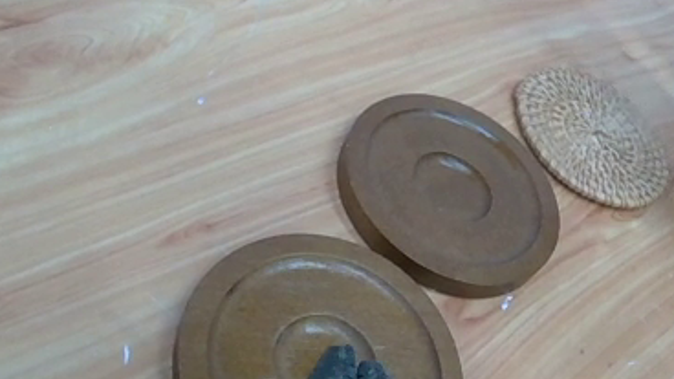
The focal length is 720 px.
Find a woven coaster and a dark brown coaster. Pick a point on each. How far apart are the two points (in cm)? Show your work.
Woven coaster: at (585, 127), depth ≈ 39.9 cm
Dark brown coaster: at (445, 194), depth ≈ 33.0 cm
Gap across the image ≈ 9.8 cm
Depth gap = 39.9 - 33.0 = 6.9 cm
Total distance = sqrt(gap across the image^2 + depth gap^2) = sqrt(9.8^2 + 6.9^2) = 12.0 cm
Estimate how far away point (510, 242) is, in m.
0.33
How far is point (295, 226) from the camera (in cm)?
30.1
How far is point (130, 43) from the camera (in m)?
0.32
